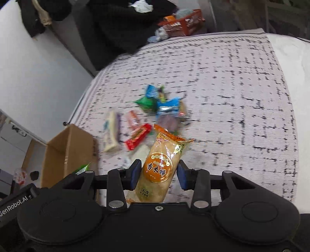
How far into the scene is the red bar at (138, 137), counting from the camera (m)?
Approximately 0.308 metres.
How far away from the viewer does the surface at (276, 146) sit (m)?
Approximately 0.186 metres.
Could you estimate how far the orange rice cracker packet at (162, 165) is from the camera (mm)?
Approximately 122 millimetres.
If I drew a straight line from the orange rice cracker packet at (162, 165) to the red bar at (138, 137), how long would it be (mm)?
Approximately 191 millimetres.
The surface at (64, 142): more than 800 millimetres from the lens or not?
No.
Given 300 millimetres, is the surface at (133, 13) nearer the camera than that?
No.
